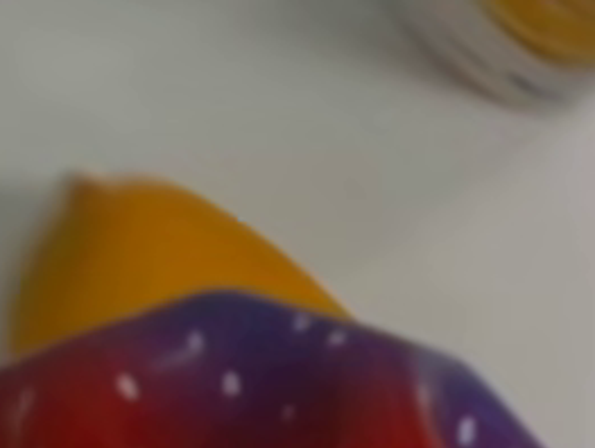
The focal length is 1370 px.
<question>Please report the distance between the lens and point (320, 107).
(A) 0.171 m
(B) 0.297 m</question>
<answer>B</answer>
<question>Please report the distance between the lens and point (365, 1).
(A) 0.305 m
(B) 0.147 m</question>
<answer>A</answer>
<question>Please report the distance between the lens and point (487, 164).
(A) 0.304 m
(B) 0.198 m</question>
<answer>A</answer>
